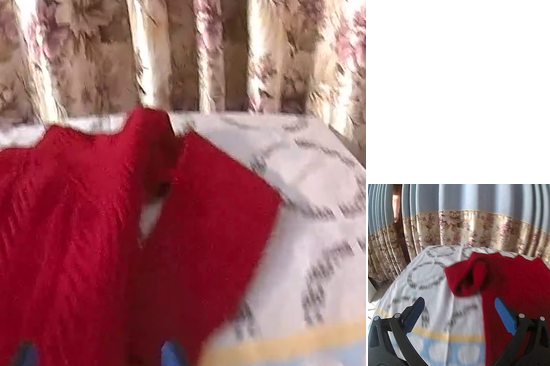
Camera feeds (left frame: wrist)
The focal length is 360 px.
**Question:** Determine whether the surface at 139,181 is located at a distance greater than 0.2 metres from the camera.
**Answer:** Yes

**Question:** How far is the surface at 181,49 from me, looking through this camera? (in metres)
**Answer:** Roughly 0.658 metres

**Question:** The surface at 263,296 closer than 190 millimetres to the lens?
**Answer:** No

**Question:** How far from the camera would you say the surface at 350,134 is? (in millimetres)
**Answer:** Roughly 584 millimetres

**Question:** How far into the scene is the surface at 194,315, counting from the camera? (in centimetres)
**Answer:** Roughly 24.6 centimetres

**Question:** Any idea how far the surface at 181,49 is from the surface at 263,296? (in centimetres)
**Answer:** Roughly 52.4 centimetres

